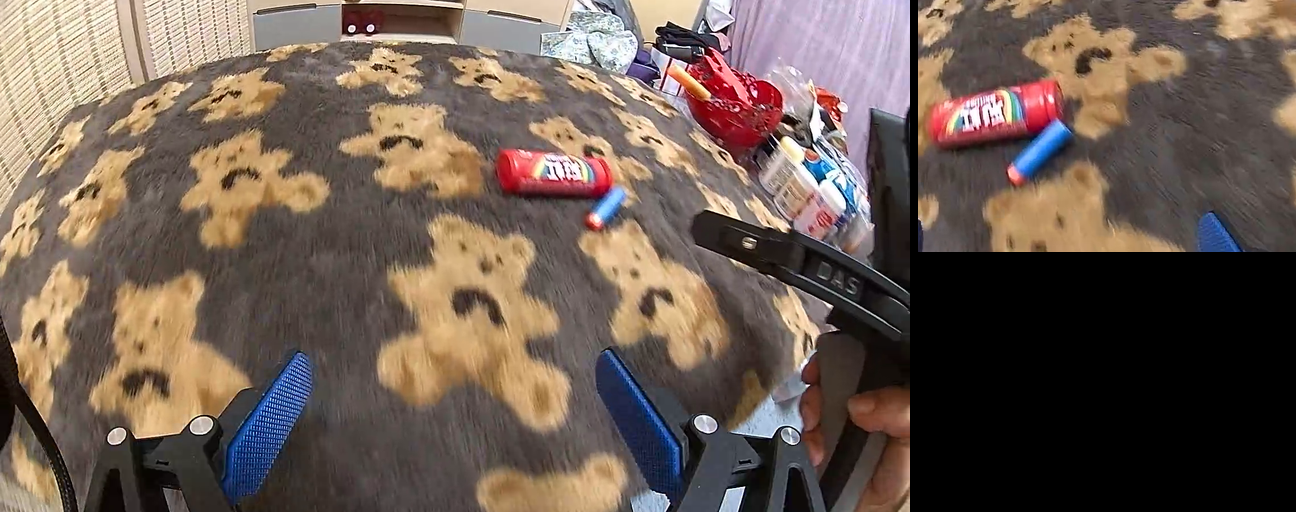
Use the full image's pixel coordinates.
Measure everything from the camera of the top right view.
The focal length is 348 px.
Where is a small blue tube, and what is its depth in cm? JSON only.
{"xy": [1040, 151], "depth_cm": 20.2}
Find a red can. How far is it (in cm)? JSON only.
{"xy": [997, 114], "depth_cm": 21.8}
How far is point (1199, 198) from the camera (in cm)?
16.4
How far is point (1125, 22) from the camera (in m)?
0.275
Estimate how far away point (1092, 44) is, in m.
0.269
